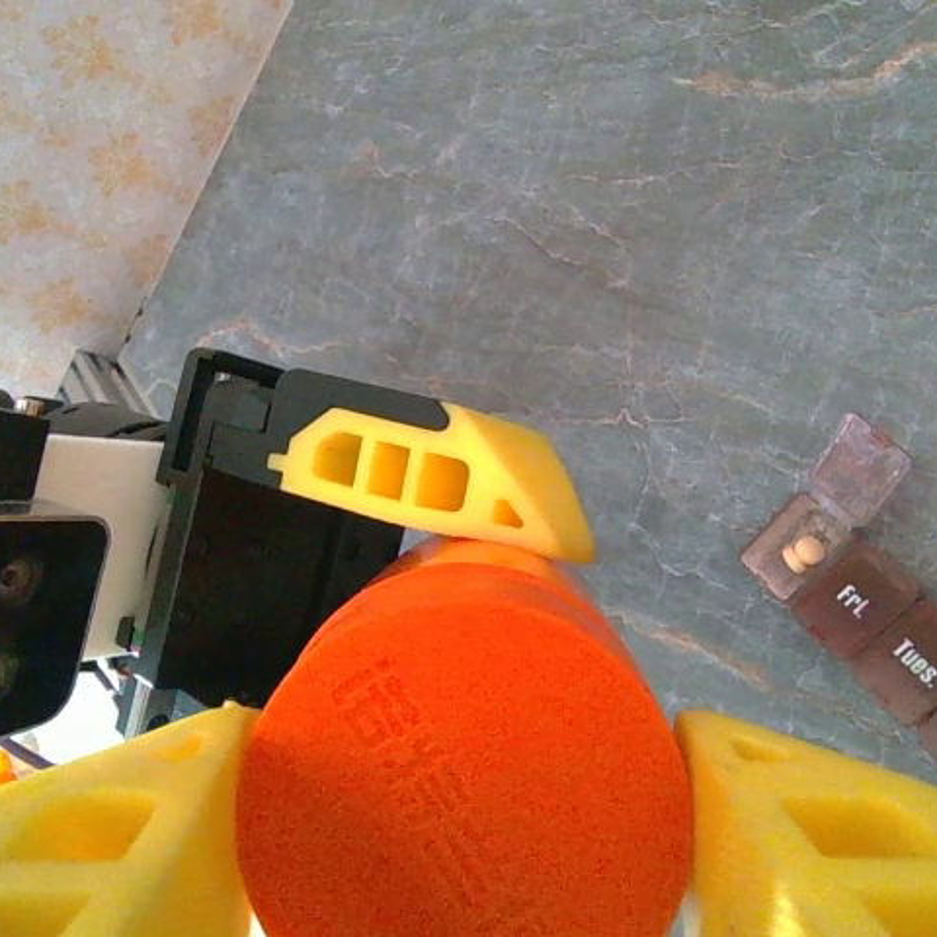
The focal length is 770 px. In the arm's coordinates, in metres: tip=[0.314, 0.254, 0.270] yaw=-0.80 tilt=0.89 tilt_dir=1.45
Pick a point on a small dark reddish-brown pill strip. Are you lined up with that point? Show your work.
Small dark reddish-brown pill strip: pixel (912, 654)
Where the gripper would land if it went straight down: (473, 749)
Error right in the image ≈ 0.015 m
Error up in the image ≈ 0.002 m
Image right, in the arm's axes = (cos(yaw), sin(yaw)) = (cos(-0.80), sin(-0.80)) = (0.697, -0.717)
Image up, in the arm's axes = (-sin(yaw), cos(yaw)) = (0.717, 0.697)
Move = error right · image right + error up · image up = 0.015 · (0.697, -0.717) + 0.002 · (0.717, 0.697) = (0.012, -0.009) m
Goal = tip + move = (0.314, 0.254) + (0.012, -0.009) = (0.326, 0.245) m
Length of the move = √(0.012² + (-0.009)²) = 0.015 m
Lined up (within 0.02 m)? 0.015 < 0.02, so yes
